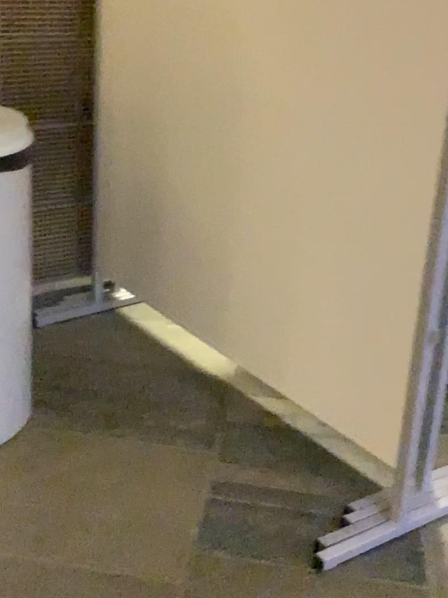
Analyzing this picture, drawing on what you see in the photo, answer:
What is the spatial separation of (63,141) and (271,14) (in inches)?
40.1

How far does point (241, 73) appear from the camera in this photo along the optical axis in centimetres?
198

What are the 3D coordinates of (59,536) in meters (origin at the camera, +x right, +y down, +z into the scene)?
(-0.33, 0.47, 1.81)

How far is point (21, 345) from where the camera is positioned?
2.06 m

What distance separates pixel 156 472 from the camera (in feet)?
6.69

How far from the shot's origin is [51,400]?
2.29 meters

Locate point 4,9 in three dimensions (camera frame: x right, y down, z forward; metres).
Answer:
(-0.60, -0.79, 2.41)

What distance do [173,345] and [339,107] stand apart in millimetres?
1018

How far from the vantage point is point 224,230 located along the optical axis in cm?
215

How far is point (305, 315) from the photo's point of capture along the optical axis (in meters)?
1.98

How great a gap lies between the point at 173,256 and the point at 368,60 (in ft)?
2.79

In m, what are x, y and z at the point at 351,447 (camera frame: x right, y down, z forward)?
(0.27, 0.32, 2.00)

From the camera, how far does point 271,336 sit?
209 centimetres

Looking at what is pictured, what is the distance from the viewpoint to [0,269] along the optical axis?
6.34 feet

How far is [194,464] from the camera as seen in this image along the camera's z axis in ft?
6.83
